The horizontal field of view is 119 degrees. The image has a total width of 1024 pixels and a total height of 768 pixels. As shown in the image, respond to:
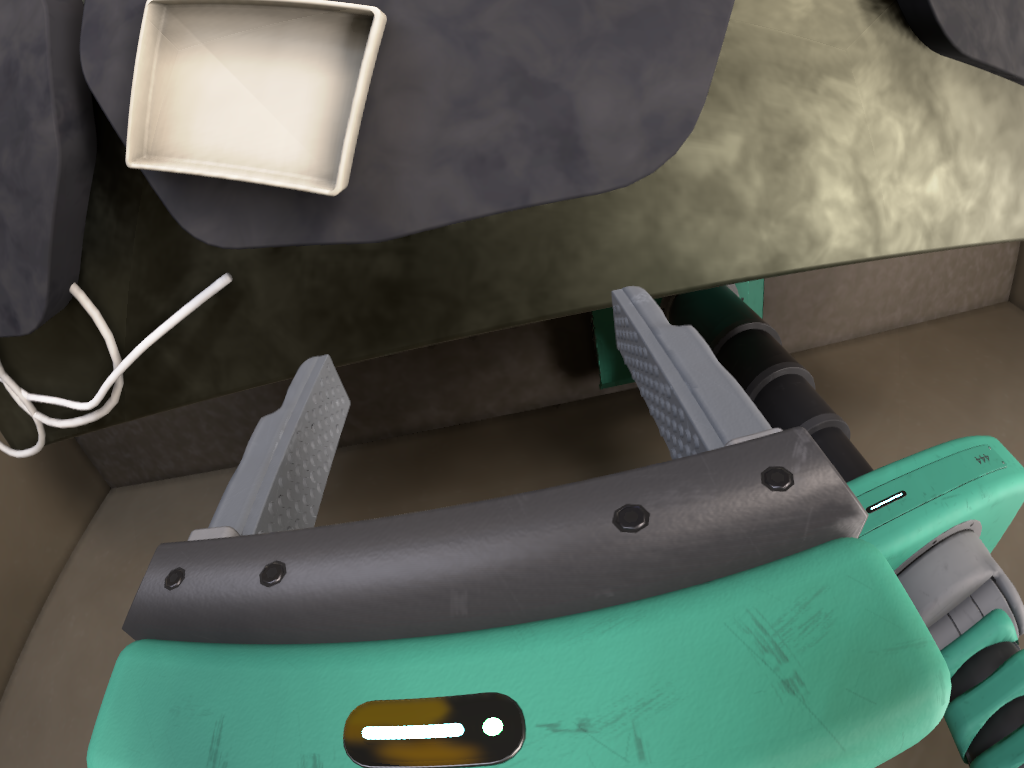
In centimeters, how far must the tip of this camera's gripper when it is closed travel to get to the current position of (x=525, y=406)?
129.7

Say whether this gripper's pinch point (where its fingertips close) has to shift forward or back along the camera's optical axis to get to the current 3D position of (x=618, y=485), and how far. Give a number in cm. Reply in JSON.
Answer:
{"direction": "back", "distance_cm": 8.8}

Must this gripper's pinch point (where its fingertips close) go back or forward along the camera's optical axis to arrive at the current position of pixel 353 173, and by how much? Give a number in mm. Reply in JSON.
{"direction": "forward", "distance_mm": 162}

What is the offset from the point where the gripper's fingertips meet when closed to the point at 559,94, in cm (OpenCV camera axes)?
(4.4, -18.5, 14.2)

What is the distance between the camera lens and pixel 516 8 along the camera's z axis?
0.850ft

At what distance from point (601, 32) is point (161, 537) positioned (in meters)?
1.720

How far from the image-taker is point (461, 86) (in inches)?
11.32

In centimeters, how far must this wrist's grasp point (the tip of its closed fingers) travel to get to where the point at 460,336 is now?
32.3

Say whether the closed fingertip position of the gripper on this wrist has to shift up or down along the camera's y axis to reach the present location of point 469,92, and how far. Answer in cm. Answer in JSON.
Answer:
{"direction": "up", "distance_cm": 18.4}

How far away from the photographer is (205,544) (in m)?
0.068

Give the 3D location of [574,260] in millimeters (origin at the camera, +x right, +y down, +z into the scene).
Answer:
(57, -112, 435)

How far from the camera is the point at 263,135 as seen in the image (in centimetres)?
28.7

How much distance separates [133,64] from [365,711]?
43.5 cm

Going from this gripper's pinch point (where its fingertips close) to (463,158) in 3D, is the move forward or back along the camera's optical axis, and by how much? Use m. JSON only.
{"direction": "forward", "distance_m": 0.164}

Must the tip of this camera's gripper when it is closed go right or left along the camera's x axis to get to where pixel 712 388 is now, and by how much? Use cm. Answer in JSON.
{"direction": "right", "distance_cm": 5.3}

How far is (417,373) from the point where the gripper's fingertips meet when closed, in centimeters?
123.4

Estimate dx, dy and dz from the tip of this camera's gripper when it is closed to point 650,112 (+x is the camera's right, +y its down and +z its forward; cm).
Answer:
(11.0, -18.0, 15.1)

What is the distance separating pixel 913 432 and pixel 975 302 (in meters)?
0.964

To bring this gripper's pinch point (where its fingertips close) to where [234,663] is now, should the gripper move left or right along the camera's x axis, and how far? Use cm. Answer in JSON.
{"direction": "left", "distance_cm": 2.3}

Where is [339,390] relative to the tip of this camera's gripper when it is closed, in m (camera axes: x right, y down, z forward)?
(-0.042, 0.013, -0.002)
